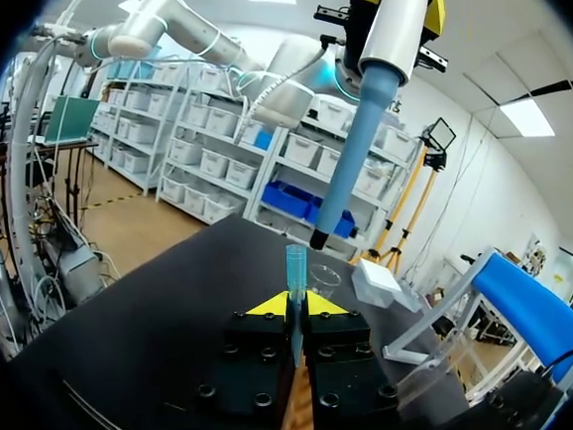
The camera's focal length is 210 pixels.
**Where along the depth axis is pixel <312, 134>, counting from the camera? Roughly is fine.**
about 210 centimetres

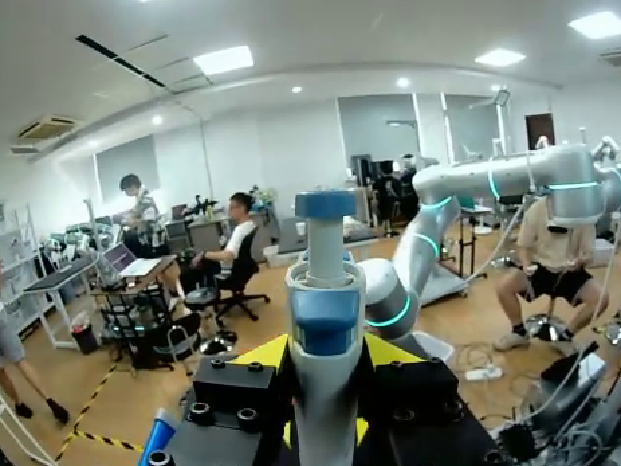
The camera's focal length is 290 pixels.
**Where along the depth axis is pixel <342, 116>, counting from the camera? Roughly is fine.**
about 525 centimetres

